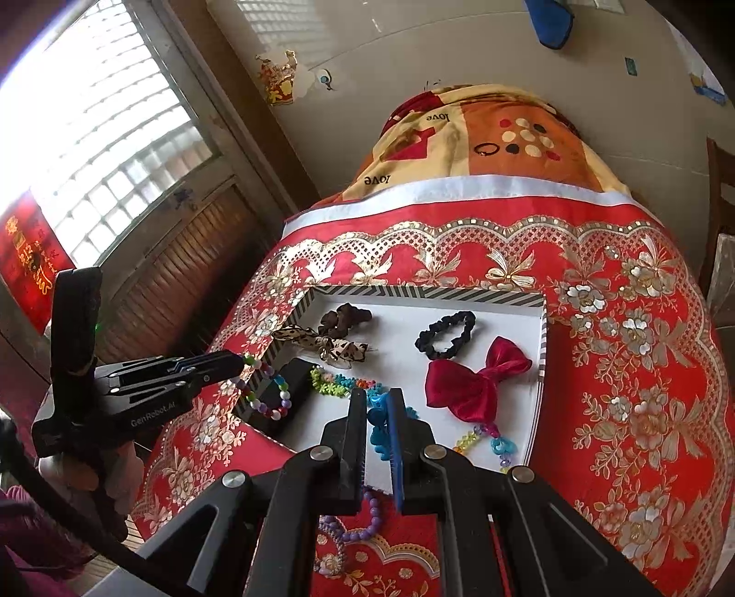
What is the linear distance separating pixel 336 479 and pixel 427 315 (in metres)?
0.294

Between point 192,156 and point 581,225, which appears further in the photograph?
point 192,156

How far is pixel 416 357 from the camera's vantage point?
12.46 inches

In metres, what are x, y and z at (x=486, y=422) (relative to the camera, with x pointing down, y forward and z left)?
(0.082, 0.216, -0.099)

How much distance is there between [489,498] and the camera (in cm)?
6.4

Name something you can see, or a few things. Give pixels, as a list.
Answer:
- blue bead bracelet (378, 427)
- purple bead bracelet (368, 519)
- multicoloured bead bracelet (267, 391)

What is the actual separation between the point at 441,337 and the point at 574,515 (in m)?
0.279

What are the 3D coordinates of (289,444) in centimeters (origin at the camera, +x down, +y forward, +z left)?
(13.9, 30.2, 9.4)

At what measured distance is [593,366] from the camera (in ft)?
0.724

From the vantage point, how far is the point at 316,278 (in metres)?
0.505

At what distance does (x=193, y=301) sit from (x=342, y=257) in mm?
416

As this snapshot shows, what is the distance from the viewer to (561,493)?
0.546 feet

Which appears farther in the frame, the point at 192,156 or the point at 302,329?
the point at 192,156

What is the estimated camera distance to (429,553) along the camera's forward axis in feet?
0.589

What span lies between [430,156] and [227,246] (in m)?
0.563

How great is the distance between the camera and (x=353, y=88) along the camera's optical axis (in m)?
0.557

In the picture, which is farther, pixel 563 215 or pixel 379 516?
pixel 563 215

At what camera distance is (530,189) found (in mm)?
346
